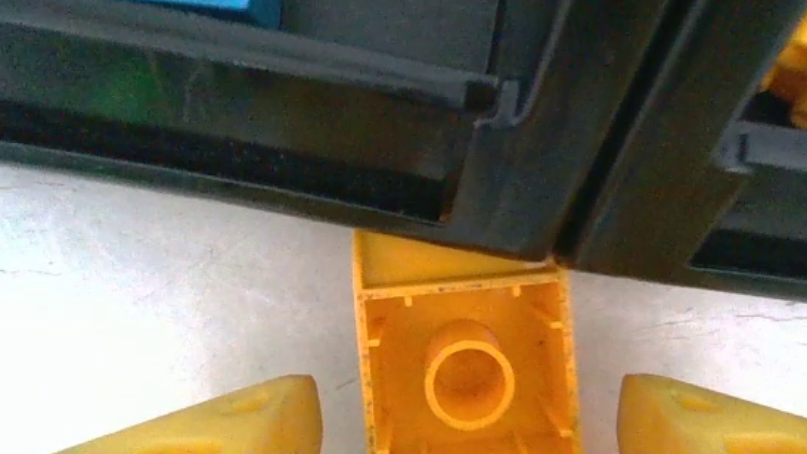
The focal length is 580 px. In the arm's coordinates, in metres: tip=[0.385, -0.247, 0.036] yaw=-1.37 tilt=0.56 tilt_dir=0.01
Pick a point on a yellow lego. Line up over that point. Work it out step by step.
Yellow lego: pixel (463, 333)
Going straight down, the gripper lands at: (468, 408)
Gap right in the picture ≈ -0.001 m
Gap up in the picture ≈ 0.014 m
Picture right, in the arm's axes = (cos(yaw), sin(yaw)) = (cos(-1.37), sin(-1.37)) = (0.199, -0.980)
Picture up, in the arm's axes = (-sin(yaw), cos(yaw)) = (0.980, 0.199)
Move = gap right × picture right + gap up × picture up = -0.001 × (0.199, -0.980) + 0.014 × (0.980, 0.199) = (0.014, 0.004) m
Target = tip + move = (0.385, -0.247) + (0.014, 0.004) = (0.399, -0.243) m
Distance to move = √(0.014² + 0.004²) = 0.015 m
Lined up already (within 0.02 m)? 0.015 < 0.02, so yes
